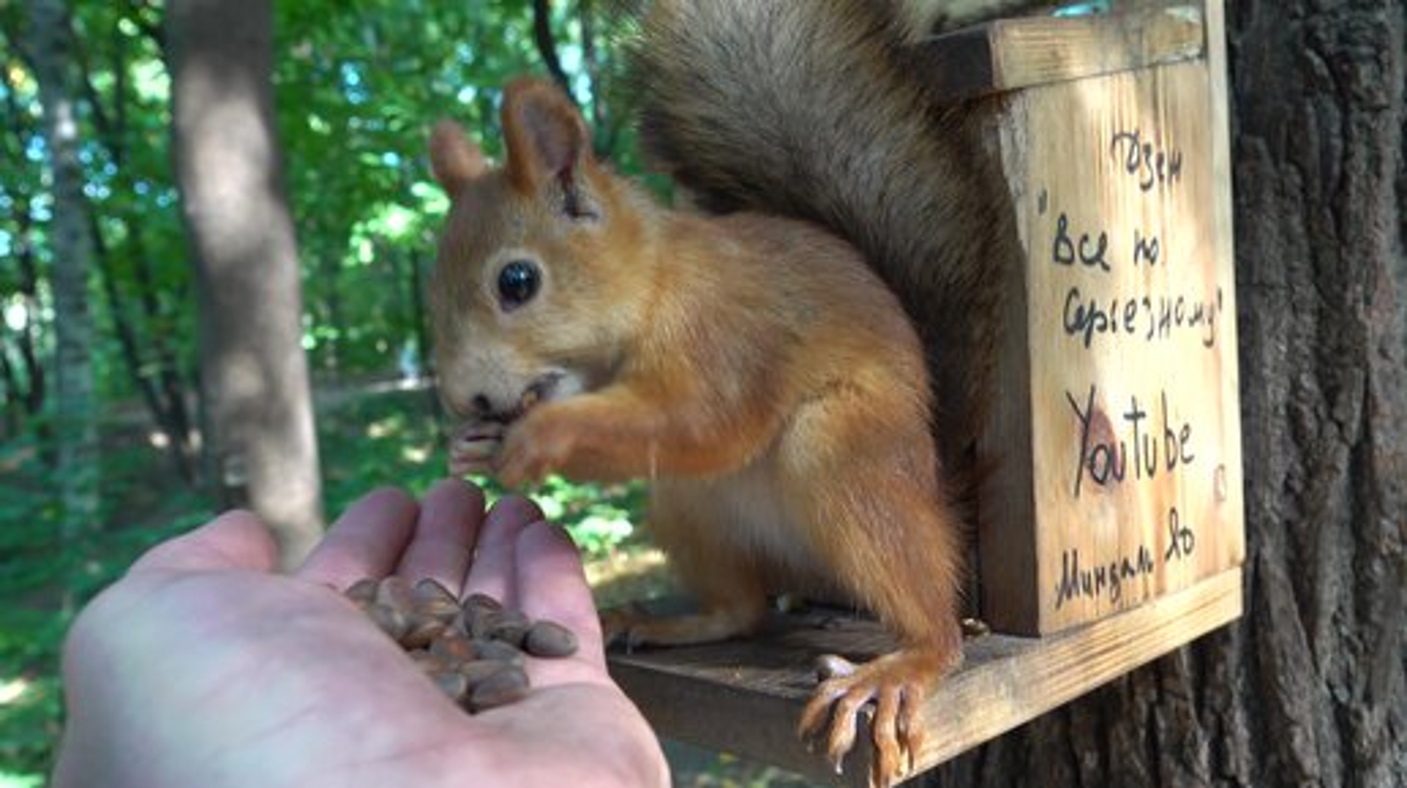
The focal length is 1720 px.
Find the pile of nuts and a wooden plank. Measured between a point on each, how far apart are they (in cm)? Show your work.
Pile of nuts: at (462, 639), depth ≈ 45.9 cm
Wooden plank: at (950, 718), depth ≈ 45.1 cm
Difference in the image plane ≈ 13.0 cm
Depth difference = 45.9 − 45.1 = 0.8 cm
Distance = √(difference in the image plane² + depth difference²) = √(13.0² + 0.8²) = 13.0 cm
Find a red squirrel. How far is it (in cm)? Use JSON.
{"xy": [702, 396], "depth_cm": 48.3}
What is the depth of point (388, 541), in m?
0.542
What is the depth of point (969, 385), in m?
0.506
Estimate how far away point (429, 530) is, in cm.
54.0
